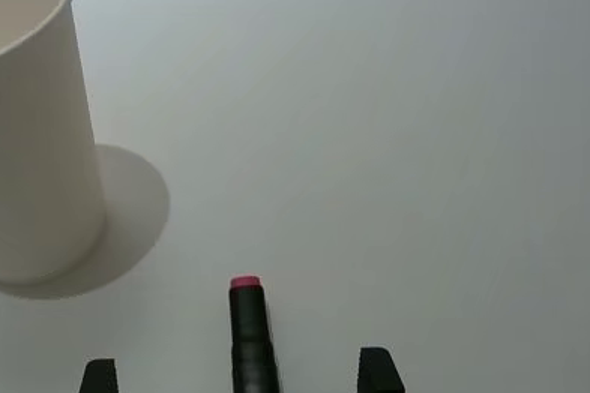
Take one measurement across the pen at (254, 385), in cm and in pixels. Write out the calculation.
True size ≈ 1.6 cm
Endpoints: (234, 387), (280, 383)
Apparent size = sqrt((280 - 234)^2 + (387 - 383)^2) = 46 px
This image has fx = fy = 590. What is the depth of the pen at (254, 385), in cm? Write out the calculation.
Depth = focal length * true size / apparent size = 590 * 1.6 / 46 = 20.5 cm
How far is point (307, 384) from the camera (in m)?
0.211
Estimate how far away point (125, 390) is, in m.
0.214
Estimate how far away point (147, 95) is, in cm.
32.9
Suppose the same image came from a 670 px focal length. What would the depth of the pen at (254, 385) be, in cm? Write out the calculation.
Depth = focal length * true size / apparent size = 670 * 1.6 / 46 = 23.3 cm
